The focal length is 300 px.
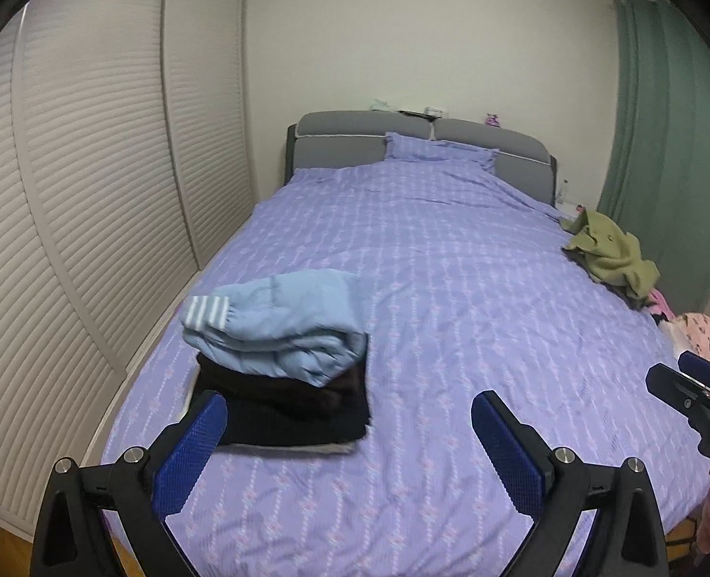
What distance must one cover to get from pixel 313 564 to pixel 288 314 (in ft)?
1.197

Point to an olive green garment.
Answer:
[608, 256]

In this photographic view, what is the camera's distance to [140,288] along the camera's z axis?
1.111 meters

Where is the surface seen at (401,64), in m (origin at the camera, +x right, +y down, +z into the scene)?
(0.336, -1.594, 1.637)

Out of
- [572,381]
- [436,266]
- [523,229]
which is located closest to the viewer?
[572,381]

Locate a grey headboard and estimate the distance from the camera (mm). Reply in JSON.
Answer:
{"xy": [400, 124], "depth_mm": 1702}

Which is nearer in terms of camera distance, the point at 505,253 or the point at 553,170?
the point at 505,253

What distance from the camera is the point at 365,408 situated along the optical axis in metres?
0.430

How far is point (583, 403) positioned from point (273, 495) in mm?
654

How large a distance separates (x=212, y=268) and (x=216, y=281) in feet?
0.274

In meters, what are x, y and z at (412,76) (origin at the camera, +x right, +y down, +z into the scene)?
(0.413, -1.511, 1.679)

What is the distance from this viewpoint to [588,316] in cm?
71.5

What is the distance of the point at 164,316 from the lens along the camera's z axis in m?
1.306

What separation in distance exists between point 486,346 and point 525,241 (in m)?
0.701

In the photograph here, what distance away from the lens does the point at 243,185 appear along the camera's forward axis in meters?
2.065

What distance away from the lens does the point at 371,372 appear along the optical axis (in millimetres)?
558

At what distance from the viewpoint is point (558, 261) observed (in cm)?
97.2

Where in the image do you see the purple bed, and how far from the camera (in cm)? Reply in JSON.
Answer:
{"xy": [448, 280], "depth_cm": 80.2}

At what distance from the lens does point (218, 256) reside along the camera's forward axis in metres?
0.899

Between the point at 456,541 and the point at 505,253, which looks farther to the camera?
the point at 505,253
